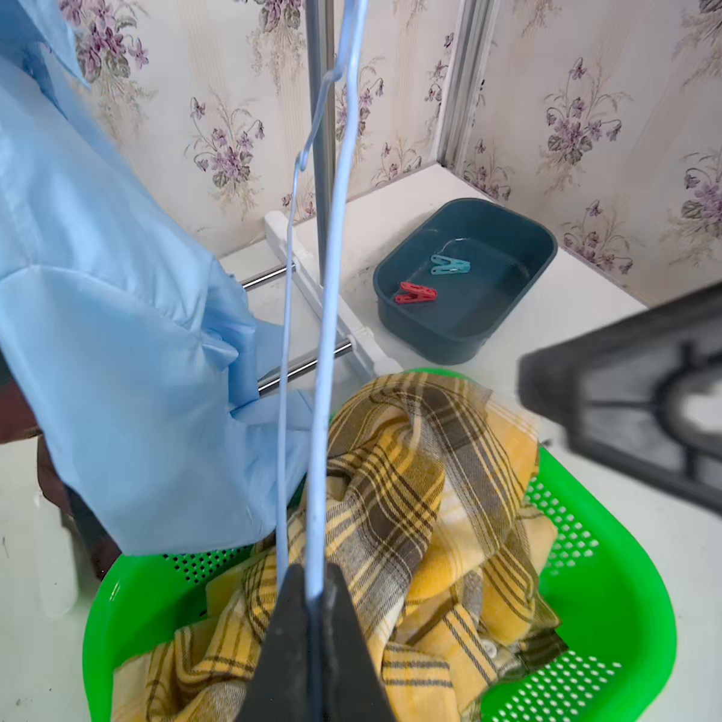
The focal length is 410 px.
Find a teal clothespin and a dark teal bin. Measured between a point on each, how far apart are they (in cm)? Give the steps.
Teal clothespin: at (444, 264), depth ≈ 59.9 cm
Dark teal bin: at (473, 229), depth ≈ 61.4 cm
Gap across the image ≈ 7.1 cm
Depth gap = 61.4 - 59.9 = 1.5 cm
Distance = √(gap across the image² + depth gap²) = √(7.1² + 1.5²) = 7.3 cm
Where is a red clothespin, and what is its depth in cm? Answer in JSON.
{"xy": [420, 294], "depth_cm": 55.7}
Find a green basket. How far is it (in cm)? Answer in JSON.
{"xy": [605, 590], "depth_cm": 30.9}
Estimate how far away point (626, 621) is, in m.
0.288
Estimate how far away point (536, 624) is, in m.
0.324
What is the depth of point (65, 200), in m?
0.142
